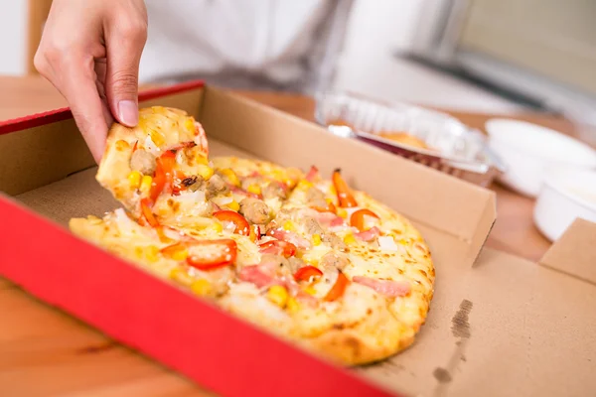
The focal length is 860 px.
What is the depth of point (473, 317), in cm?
57.4
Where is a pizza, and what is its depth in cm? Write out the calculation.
Pixel: (263, 241)
Edges: (99, 164), (424, 316)
Size in pixels = √((424 - 99)² + (316 - 164)²) = 359 px
True size ≈ 22.9 cm
Depth = focal length · true size / size in pixels = 860 · 22.9 / 359 = 54.9 cm
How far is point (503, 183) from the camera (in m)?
0.81
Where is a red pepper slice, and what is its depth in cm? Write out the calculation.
Pixel: (163, 174)
Edges: (153, 200), (170, 151)
Size in pixels = √((170 - 153)² + (200 - 151)²) = 52 px
True size ≈ 3.4 cm
Depth = focal length · true size / size in pixels = 860 · 3.4 / 52 = 56.2 cm
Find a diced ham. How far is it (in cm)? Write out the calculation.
Pixel: (384, 286)
Edges: (352, 279), (409, 291)
Size in pixels = √((409 - 352)² + (291 - 279)²) = 58 px
True size ≈ 3.8 cm
Depth = focal length · true size / size in pixels = 860 · 3.8 / 58 = 56.3 cm
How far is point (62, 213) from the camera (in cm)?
59.1
